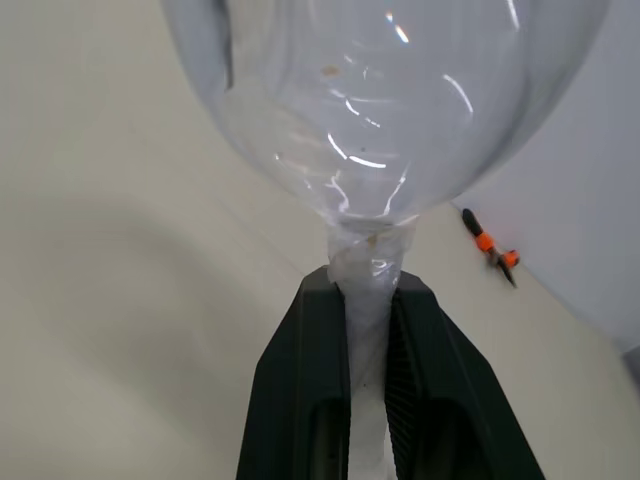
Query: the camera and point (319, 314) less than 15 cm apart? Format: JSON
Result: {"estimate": true}
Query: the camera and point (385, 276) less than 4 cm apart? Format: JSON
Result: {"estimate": false}
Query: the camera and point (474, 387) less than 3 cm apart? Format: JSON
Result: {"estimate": false}
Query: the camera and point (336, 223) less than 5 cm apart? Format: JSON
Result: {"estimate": false}
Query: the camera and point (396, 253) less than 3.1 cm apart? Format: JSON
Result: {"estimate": false}
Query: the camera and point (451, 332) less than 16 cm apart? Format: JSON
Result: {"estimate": true}
